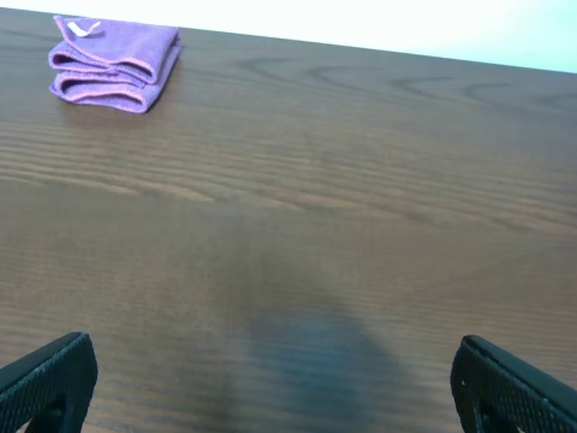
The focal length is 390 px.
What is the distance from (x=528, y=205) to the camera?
0.365 metres

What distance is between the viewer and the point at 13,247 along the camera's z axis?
0.854ft

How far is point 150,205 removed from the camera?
0.304m

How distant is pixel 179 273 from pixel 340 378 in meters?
0.124

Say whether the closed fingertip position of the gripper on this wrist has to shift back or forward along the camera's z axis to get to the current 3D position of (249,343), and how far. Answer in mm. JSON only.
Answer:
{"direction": "forward", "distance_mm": 141}

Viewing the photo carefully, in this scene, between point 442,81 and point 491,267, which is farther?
point 442,81

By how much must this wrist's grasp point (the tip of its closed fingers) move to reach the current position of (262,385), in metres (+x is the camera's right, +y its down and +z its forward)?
(-0.010, 0.062, 0.125)

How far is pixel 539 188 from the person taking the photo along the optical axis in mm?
387

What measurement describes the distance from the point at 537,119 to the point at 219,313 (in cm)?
45.7

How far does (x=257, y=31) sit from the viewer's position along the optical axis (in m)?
0.574

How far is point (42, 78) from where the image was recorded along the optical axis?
1.360 ft

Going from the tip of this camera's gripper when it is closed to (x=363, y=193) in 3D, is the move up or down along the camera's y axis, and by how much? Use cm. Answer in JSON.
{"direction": "up", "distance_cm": 5.5}

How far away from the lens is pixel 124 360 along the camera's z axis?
0.218 meters

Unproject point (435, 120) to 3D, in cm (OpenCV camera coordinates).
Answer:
(16.7, -10.9, 45.2)

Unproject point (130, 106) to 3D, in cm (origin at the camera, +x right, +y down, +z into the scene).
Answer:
(-16.0, -11.1, 38.7)

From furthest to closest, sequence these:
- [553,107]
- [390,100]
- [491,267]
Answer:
[553,107]
[390,100]
[491,267]

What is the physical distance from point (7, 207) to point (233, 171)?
17.8cm

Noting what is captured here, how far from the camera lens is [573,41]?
0.592m

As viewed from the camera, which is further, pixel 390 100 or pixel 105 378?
pixel 390 100

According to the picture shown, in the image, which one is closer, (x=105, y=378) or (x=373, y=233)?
(x=105, y=378)

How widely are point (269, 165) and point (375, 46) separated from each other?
13.65 inches

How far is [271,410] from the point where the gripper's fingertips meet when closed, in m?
0.136

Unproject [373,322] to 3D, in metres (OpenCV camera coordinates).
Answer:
(0.055, 0.070, 0.258)

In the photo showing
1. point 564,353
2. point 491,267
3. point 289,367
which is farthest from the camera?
point 491,267

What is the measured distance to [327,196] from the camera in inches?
13.30

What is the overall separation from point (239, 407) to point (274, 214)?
0.149 m

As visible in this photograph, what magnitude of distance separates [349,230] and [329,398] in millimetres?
133
